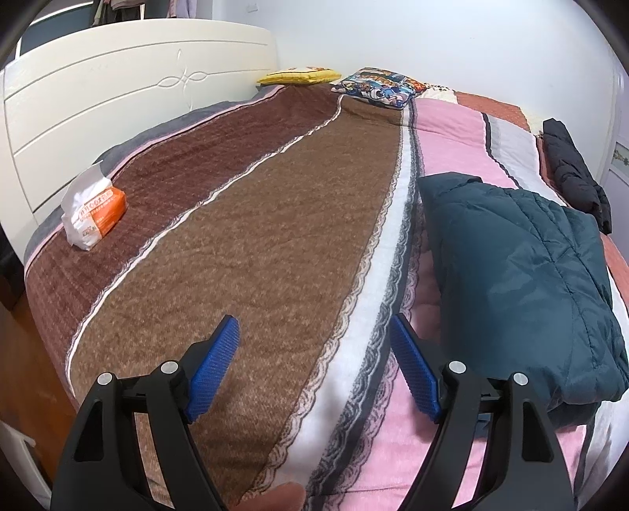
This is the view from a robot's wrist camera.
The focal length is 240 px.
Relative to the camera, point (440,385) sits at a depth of 6.5cm.
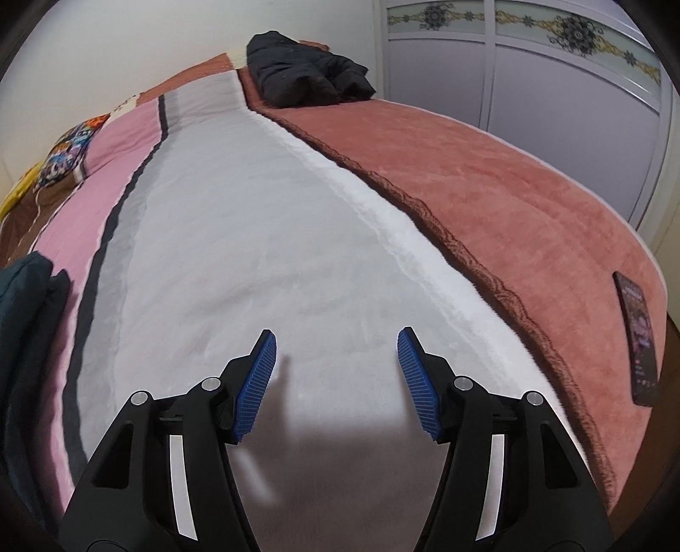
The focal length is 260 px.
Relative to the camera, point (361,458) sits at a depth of 9.8cm.
